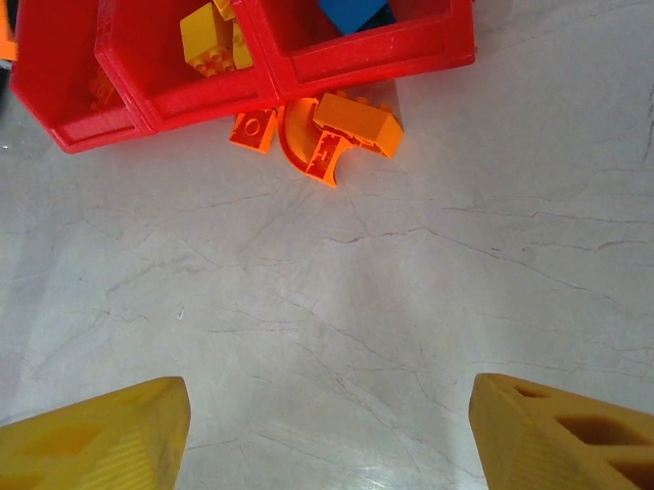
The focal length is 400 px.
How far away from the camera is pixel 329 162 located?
0.259 m

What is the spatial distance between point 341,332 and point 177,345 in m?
0.145

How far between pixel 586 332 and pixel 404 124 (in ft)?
0.519

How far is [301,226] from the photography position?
0.931ft

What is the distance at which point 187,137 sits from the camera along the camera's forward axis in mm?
345

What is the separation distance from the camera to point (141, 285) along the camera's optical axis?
34.8cm

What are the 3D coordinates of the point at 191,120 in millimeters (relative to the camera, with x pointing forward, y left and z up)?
(306, 100, 96)

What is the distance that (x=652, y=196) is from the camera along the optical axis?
197 mm

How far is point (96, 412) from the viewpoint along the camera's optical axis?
7.2 cm

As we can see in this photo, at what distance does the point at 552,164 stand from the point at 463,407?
0.143 m

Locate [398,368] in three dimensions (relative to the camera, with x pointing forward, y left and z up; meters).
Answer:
(0.242, -0.046, -0.074)

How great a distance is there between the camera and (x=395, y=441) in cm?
23.7

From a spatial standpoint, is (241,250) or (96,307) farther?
(96,307)

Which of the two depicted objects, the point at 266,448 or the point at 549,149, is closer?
the point at 549,149

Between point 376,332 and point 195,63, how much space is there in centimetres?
24.0

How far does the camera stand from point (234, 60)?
303 millimetres

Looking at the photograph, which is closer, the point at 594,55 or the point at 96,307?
the point at 594,55
